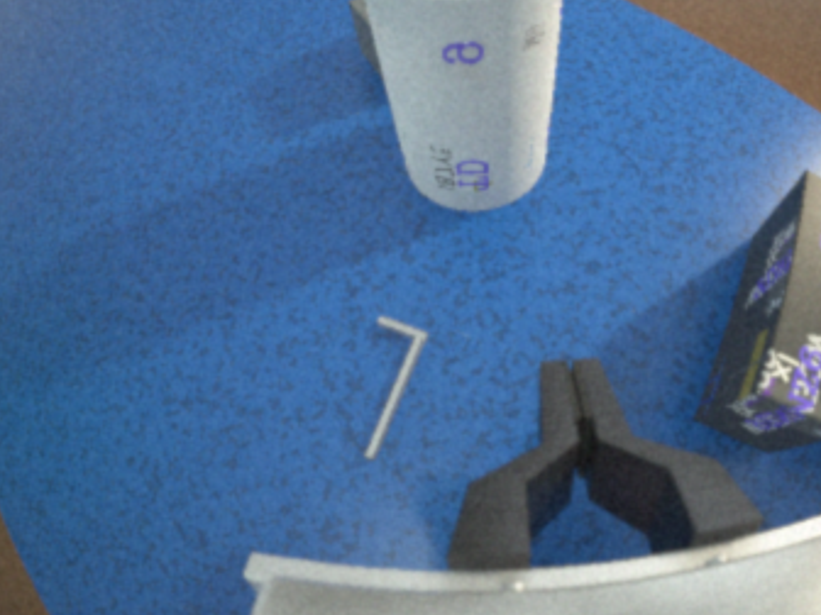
The box near [797, 323] right of the gripper?
yes
How far forward until the jaws are level with the hex key? (Unit: centimeters) Digits only.
4.4
how much do we shift the wrist sideways to center the fingers on the bottle
(Unit: centimeters) Digits only. Use signs: + is left.
2.7
how far till the fingertips are even with the box near [797, 323]
(Unit: centimeters) Digits only.
1.2
Side of the hex key with respect to the end effector: left or right?
left
